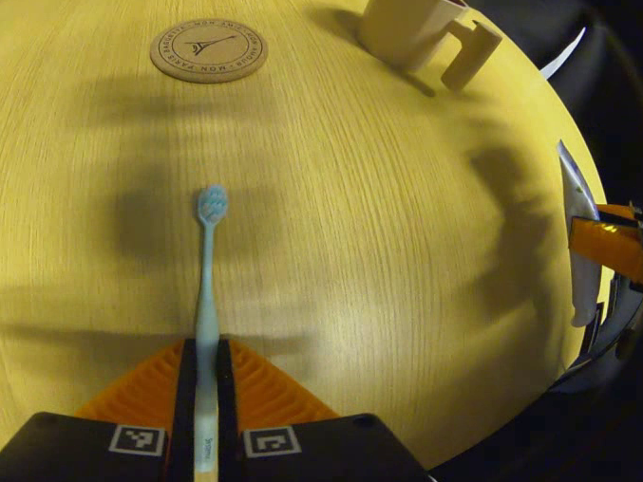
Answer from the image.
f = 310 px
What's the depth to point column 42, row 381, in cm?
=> Somewhere near 9 centimetres.
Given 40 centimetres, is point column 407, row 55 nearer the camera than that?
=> Yes
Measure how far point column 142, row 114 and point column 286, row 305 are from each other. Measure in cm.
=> The distance is about 16 centimetres.
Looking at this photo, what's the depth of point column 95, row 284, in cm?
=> Roughly 12 centimetres from the viewpoint.
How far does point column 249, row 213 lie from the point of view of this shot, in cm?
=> It's about 16 centimetres away.
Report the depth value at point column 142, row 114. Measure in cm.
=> About 15 centimetres from the camera.
